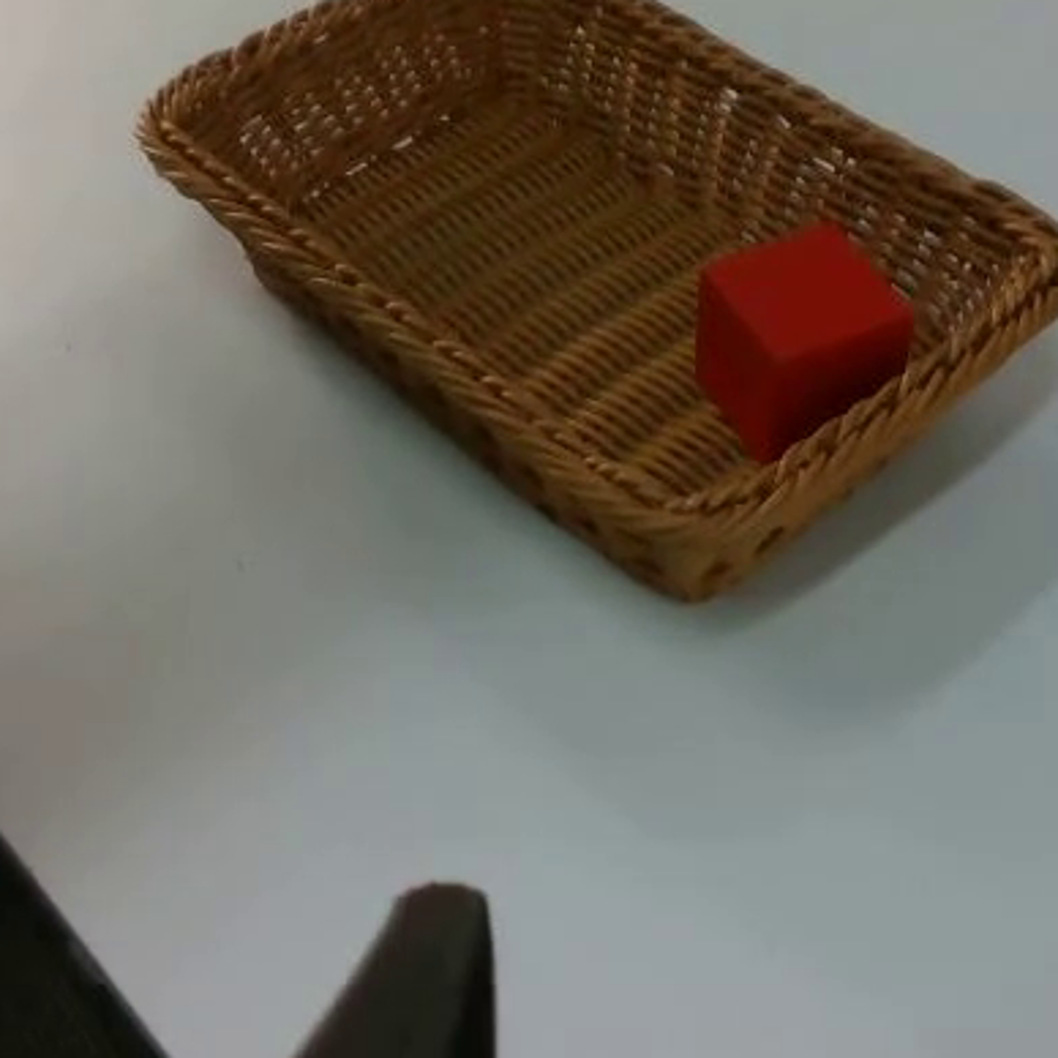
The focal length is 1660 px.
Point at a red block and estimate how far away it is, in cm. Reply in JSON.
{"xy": [803, 328], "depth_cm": 48.5}
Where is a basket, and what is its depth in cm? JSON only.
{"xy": [489, 156], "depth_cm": 64.6}
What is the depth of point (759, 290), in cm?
49.7
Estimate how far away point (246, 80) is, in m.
0.603
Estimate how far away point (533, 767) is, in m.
0.464
